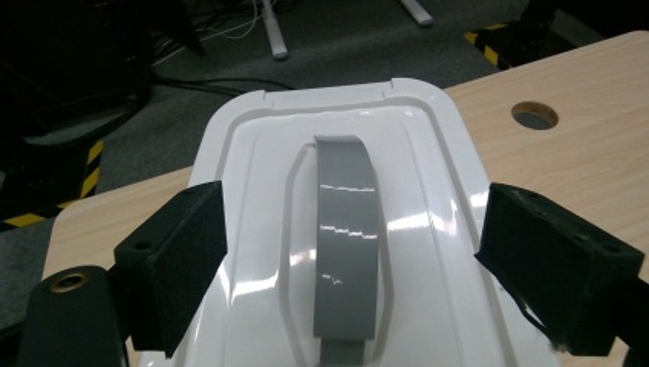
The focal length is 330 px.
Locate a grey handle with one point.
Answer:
(348, 230)

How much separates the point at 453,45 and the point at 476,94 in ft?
4.355

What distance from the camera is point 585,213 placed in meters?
0.307

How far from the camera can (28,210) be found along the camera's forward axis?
1.172 metres

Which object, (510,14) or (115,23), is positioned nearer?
(115,23)

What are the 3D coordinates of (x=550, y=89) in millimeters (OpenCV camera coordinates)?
(281, -118, 410)

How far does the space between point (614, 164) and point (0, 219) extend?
65.38 inches

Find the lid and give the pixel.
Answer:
(429, 153)

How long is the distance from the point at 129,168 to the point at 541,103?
1.350 meters

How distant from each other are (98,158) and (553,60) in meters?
1.516

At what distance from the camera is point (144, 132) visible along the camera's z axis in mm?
1409

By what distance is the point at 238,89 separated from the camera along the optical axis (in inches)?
60.13

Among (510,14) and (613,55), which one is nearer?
(613,55)

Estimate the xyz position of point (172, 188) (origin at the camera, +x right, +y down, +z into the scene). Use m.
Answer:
(-0.172, 0.006, 0.374)

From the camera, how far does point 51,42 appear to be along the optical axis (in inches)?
46.31

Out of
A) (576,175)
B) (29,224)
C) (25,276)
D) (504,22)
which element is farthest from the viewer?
(504,22)

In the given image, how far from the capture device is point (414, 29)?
167.8 cm

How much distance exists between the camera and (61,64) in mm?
1246

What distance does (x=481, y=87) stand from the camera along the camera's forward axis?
424 mm
